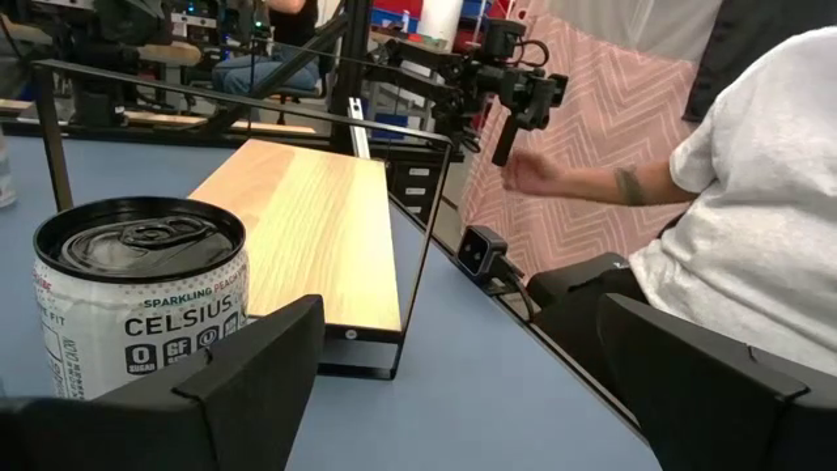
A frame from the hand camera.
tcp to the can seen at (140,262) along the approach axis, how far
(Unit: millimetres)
Around 26 mm.
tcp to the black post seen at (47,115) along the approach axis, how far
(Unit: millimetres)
Around 121 mm.
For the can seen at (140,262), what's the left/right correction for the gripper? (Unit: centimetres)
10.0 cm to the left.
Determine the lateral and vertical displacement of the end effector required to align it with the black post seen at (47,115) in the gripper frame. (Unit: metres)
0.198 m to the left, then 0.042 m up.
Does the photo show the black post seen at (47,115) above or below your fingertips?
Above.
